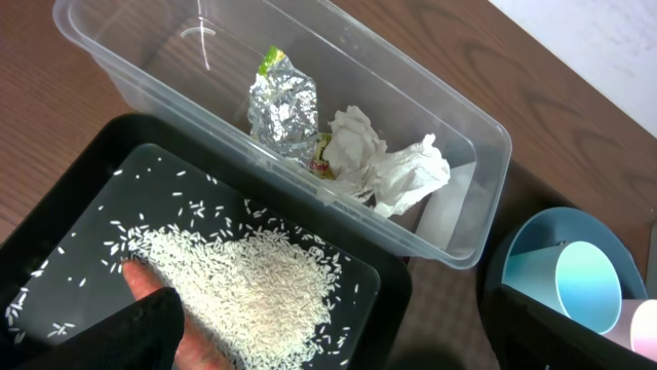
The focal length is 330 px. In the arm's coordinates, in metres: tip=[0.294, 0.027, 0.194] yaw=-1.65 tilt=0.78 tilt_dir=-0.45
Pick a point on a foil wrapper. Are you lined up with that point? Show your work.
Foil wrapper: at (283, 90)
Going straight down, the gripper lands at: (248, 284)
Error right in the picture ≈ 0.013 m
Error up in the picture ≈ 0.160 m
Picture right, in the arm's axes = (cos(yaw), sin(yaw)) = (cos(-1.65), sin(-1.65)) = (-0.079, -0.997)
Picture up, in the arm's axes = (-sin(yaw), cos(yaw)) = (0.997, -0.079)
Move = error right · picture right + error up · picture up = 0.013 · (-0.079, -0.997) + 0.160 · (0.997, -0.079) = (0.158, -0.026) m
New position = tip + move = (0.294, 0.027) + (0.158, -0.026) = (0.452, 0.001) m
Length of the move = √(0.158² + (-0.026)²) = 0.160 m
Lined up (within 0.02 m)? 0.160 ≥ 0.02, so no
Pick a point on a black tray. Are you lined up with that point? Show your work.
Black tray: at (140, 144)
Going straight down, the gripper lands at: (248, 284)
Error right in the picture ≈ -0.096 m
Error up in the picture ≈ 0.109 m
Picture right, in the arm's axes = (cos(yaw), sin(yaw)) = (cos(-1.65), sin(-1.65)) = (-0.079, -0.997)
Picture up, in the arm's axes = (-sin(yaw), cos(yaw)) = (0.997, -0.079)
Move = error right · picture right + error up · picture up = -0.096 · (-0.079, -0.997) + 0.109 · (0.997, -0.079) = (0.116, 0.087) m
New position = tip + move = (0.294, 0.027) + (0.116, 0.087) = (0.410, 0.114) m
Length of the move = √(0.116² + 0.087²) = 0.145 m
Lined up (within 0.02 m)? 0.145 ≥ 0.02, so no
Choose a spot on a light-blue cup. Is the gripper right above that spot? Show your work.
Light-blue cup: at (580, 282)
Going straight down, the gripper lands at: (248, 284)
Error right in the picture ≈ 0.297 m
Error up in the picture ≈ 0.004 m
Picture right, in the arm's axes = (cos(yaw), sin(yaw)) = (cos(-1.65), sin(-1.65)) = (-0.079, -0.997)
Picture up, in the arm's axes = (-sin(yaw), cos(yaw)) = (0.997, -0.079)
Move = error right · picture right + error up · picture up = 0.297 · (-0.079, -0.997) + 0.004 · (0.997, -0.079) = (-0.019, -0.296) m
New position = tip + move = (0.294, 0.027) + (-0.019, -0.296) = (0.275, -0.269) m
Length of the move = √((-0.019)² + (-0.296)²) = 0.297 m
Lined up (within 0.02 m)? 0.297 ≥ 0.02, so no
